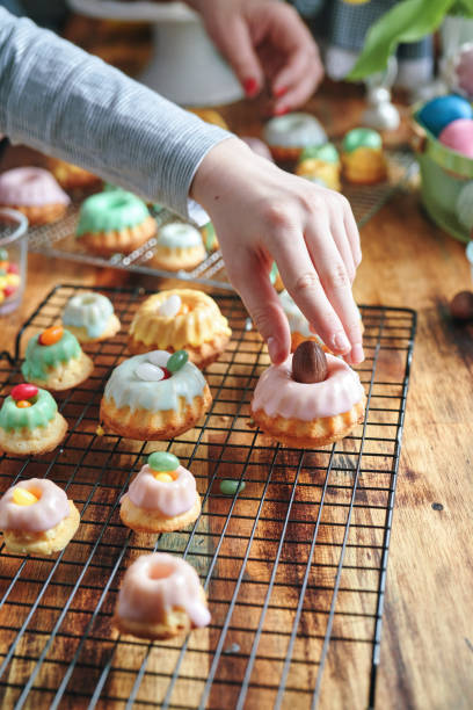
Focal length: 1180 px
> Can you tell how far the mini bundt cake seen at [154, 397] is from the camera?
784 millimeters.
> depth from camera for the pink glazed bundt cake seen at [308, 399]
766 millimeters.
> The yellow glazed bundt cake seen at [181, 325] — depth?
856 millimeters.
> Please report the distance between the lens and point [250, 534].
711 millimeters.
